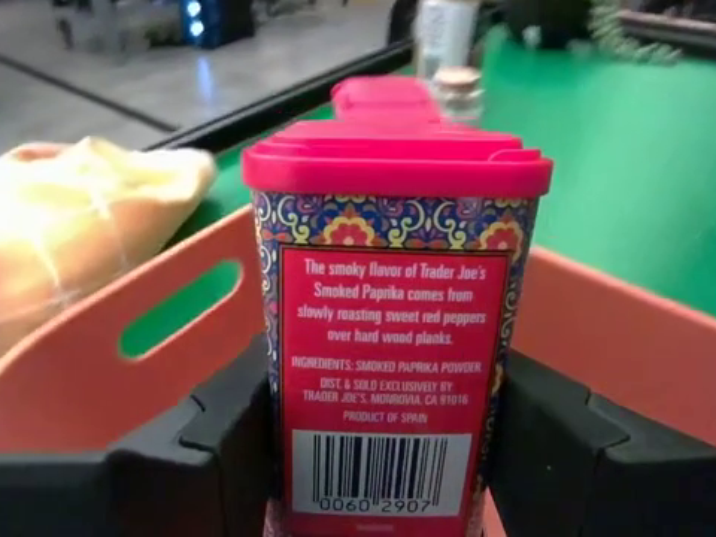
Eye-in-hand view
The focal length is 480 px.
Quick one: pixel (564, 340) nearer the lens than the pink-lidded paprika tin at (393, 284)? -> no
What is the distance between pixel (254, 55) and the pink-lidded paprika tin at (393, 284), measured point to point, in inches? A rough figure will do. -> roughly 153 inches
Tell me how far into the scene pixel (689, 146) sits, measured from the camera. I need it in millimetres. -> roughly 399 millimetres
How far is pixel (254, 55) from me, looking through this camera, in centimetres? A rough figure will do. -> roughly 353 centimetres
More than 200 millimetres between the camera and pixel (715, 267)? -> yes
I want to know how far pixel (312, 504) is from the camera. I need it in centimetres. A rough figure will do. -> roughly 8 centimetres
